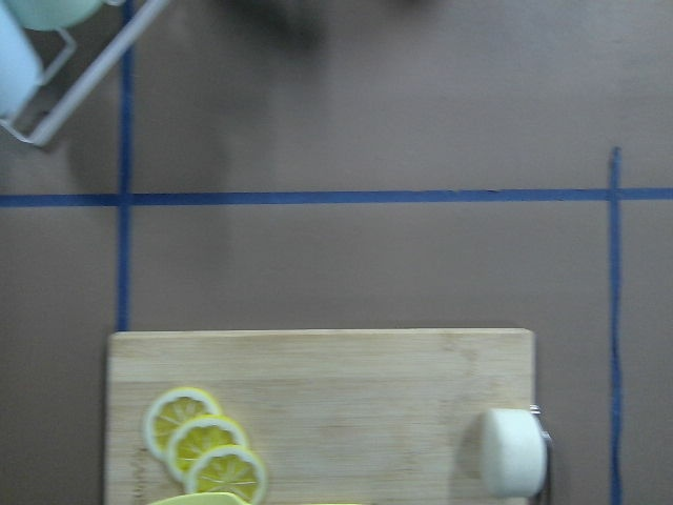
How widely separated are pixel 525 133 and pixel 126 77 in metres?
0.332

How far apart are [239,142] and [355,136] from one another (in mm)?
96

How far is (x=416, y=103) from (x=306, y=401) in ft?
0.844

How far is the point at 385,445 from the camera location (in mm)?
381

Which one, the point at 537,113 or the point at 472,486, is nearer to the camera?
the point at 472,486

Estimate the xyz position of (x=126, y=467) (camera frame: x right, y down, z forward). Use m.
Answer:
(-0.162, 0.164, 0.376)

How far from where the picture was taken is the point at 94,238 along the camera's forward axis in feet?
1.290

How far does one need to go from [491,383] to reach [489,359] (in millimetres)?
19

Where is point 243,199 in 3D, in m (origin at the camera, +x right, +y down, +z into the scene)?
(-0.076, -0.046, 0.399)

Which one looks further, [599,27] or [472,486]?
[599,27]

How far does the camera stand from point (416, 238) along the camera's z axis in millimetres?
403

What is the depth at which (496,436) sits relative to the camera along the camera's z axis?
35.1cm

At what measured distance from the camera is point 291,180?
0.401 m

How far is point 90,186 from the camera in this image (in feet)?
1.295

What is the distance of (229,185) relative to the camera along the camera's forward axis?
1.308 feet

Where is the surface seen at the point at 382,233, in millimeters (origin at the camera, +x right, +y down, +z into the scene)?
(37, -18, 402)

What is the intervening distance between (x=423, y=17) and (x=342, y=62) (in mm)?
78

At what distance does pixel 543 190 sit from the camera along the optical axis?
40.7 centimetres

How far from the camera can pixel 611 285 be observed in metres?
0.407

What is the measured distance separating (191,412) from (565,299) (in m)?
0.313
